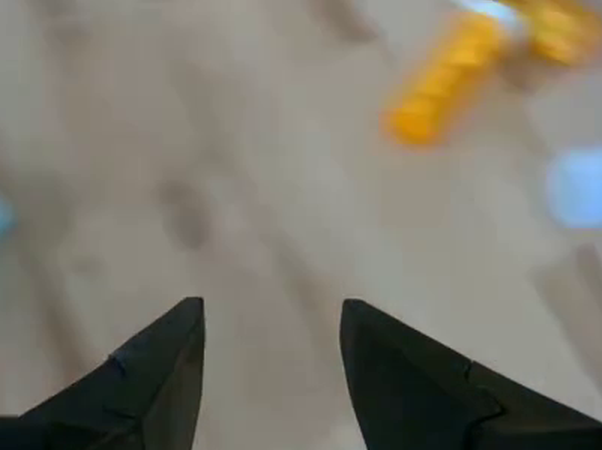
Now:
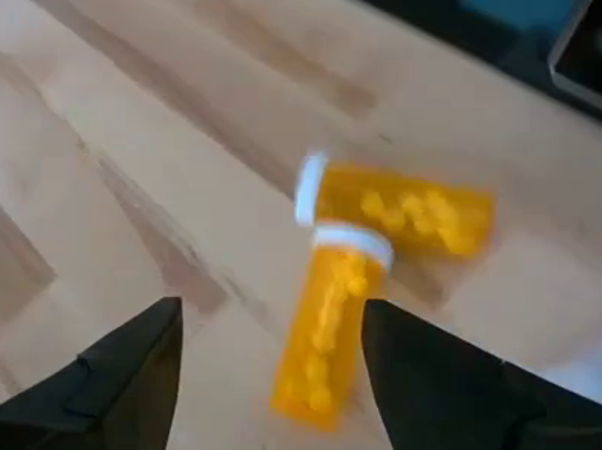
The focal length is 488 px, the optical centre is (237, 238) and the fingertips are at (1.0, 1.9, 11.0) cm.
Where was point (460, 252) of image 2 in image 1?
[561, 59]
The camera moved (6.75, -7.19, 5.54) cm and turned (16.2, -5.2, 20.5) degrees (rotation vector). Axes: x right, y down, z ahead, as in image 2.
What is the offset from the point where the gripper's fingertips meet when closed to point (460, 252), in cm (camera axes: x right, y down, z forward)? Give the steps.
Same point in image 1: (561, 59)
Lens distortion: small
Corrected for the turn = (561, 59) rotated by (-16.2, 5.2, -20.5) degrees = (536, 92)
Parallax in y = 92 - 252 = -160 px
Pixels from centre = 92 - 238 = -146 px
Depth = (focal length × move down - pixels from centre × move ahead) / parallax = (488 × (-7.19) - (-146) × 5.54) / (-160) = (-3508.72 - (-808.84)) / (-160) = -2699.88 / (-160) = 16.9 cm
Right of the camera = (x - centre x) × depth / focal length = (460 - 237) × 16.9 / 488 = 7.7 cm
Down from the camera = (y - centre y) × depth / focal length = (252 - 238) × 16.9 / 488 = 0.5 cm
Offset = (right, down, depth) - fingertips = (7.7, 0.5, 16.9) - (1.0, 1.9, 11.0) = (6.7, -1.4, 5.9) cm
Between the fingers? no
